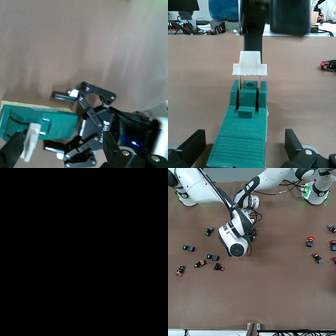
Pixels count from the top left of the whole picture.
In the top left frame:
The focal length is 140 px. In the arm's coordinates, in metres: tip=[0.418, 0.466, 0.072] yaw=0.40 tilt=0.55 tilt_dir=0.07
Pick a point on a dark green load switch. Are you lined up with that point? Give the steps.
Dark green load switch: at (59, 123)
Spot straight below the gripper: (49, 117)
Gap right in the picture ≈ 0.016 m
Gap up in the picture ≈ -0.014 m
Picture right, in the arm's axes = (cos(yaw), sin(yaw)) = (cos(0.40), sin(0.40)) = (0.921, 0.389)
Picture up, in the arm's axes = (-sin(yaw), cos(yaw)) = (-0.389, 0.921)
Move = gap right × picture right + gap up × picture up = 0.016 × (0.921, 0.389) + (-0.014) × (-0.389, 0.921) = (0.020, -0.007) m
New position = tip + move = (0.418, 0.466) + (0.020, -0.007) = (0.438, 0.459) m
Distance to move = √(0.020² + (-0.007)²) = 0.021 m
Lined up (within 0.02 m)? 0.021 ≥ 0.02, so no
